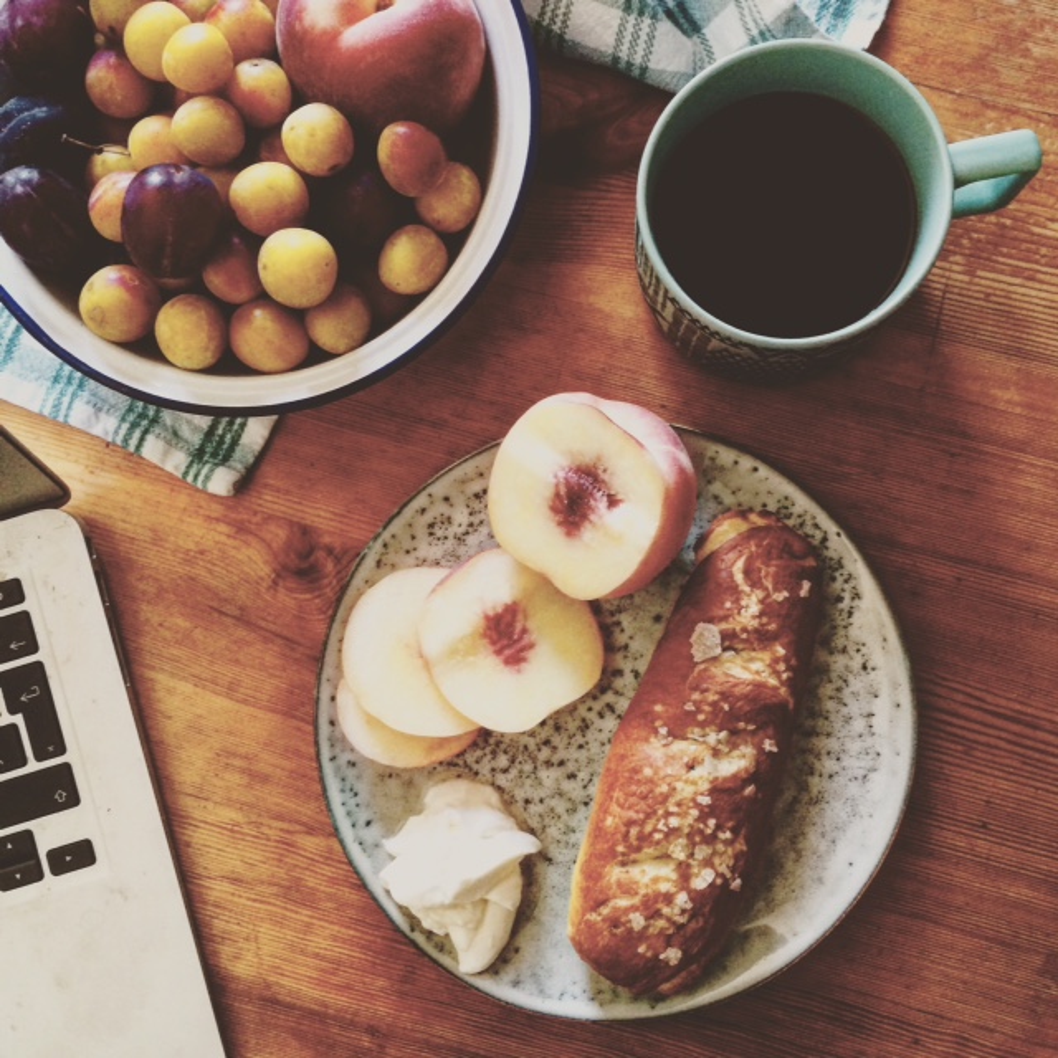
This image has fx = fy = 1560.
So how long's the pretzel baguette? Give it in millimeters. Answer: It comes to about 168 millimetres.
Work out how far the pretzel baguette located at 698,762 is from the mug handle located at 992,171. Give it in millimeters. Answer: That's roughly 213 millimetres.
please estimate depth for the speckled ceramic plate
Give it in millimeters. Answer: 559 millimetres.
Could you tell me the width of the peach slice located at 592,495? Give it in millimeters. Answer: Something like 70 millimetres.
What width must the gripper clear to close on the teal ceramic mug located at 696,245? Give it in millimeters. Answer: I'd put it at 96 millimetres.
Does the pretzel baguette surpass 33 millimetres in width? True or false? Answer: True.
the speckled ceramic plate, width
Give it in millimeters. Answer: Approximately 207 millimetres.
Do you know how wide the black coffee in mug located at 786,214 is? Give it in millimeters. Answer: Best guess: 83 millimetres.
